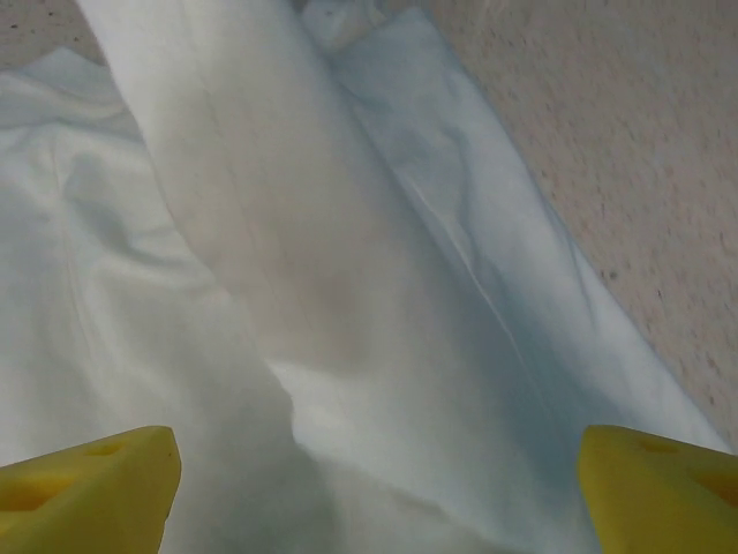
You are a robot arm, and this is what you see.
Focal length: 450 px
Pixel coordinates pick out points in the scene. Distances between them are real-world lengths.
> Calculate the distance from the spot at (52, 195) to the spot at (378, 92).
About 6.0 inches apart.
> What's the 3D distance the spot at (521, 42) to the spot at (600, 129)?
Straight line: 3.0 inches.
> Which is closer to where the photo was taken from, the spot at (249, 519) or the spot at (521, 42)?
The closer one is the spot at (249, 519).
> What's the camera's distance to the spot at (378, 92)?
About 9.0 inches from the camera.
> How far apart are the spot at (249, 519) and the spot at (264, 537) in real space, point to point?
Around 0.3 inches.
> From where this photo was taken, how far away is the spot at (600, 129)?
10.6 inches, roughly.
